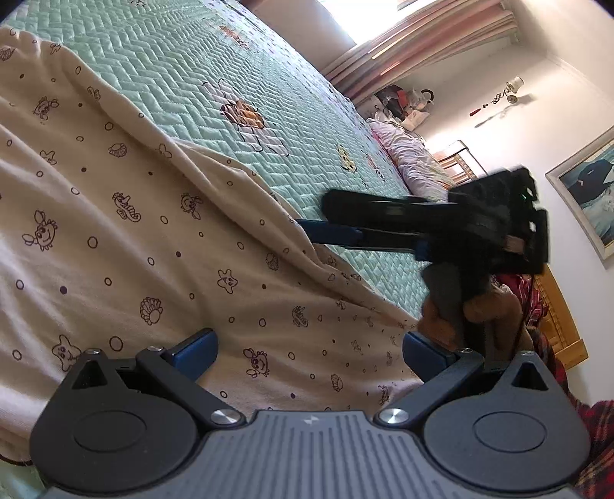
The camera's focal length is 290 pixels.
From where this photo was taken, how far away is the point at 295,161? Round it. Answer: Seen from the camera, the point at 295,161 lies at a depth of 14 inches.
Which of the point at 548,290 and the point at 135,367 is the camera farther from? Answer: Given the point at 548,290 and the point at 135,367, the farther one from the lens is the point at 548,290.
Which is the more faraway one, the point at 299,152 or the point at 378,357? Answer: Of the point at 299,152 and the point at 378,357, the more distant from the viewpoint is the point at 299,152.
Less than 4 inches from the camera: is that where the point at 200,95 is? Answer: no
Find the real distance, not the image one, between the point at 548,290 and the point at 200,95. Round it. Answer: The direct distance between the point at 548,290 and the point at 200,95 works out to 67 inches.
